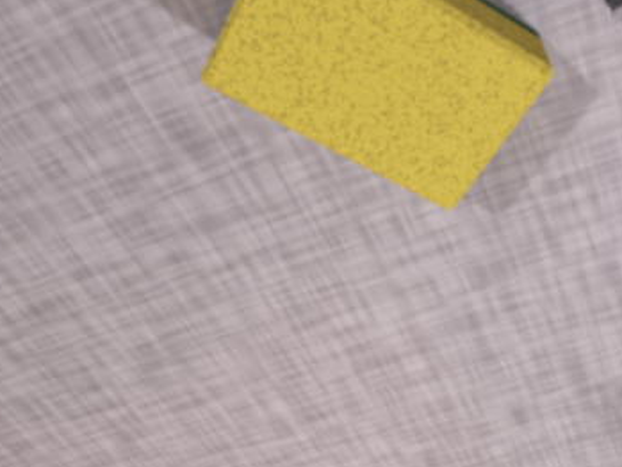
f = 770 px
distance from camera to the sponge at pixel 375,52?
8 in or so.

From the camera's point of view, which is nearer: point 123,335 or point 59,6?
That would be point 59,6.

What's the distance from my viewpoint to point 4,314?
Looks like 13 in.

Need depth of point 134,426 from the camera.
14 in, roughly.

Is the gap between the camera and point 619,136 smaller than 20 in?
yes

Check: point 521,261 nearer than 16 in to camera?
yes

